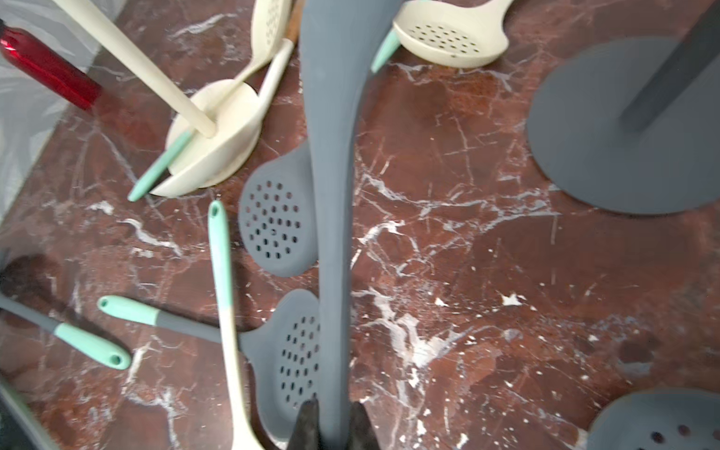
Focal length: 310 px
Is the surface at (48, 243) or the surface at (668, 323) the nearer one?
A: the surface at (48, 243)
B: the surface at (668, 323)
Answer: B
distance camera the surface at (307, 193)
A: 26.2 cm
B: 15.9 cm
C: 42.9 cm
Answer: A
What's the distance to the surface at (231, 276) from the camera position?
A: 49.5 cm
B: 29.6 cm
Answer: B
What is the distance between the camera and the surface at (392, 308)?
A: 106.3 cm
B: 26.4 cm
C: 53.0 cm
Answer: B
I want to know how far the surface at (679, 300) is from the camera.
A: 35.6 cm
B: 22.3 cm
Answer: B
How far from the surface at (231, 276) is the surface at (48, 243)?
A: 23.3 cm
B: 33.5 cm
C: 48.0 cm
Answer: B
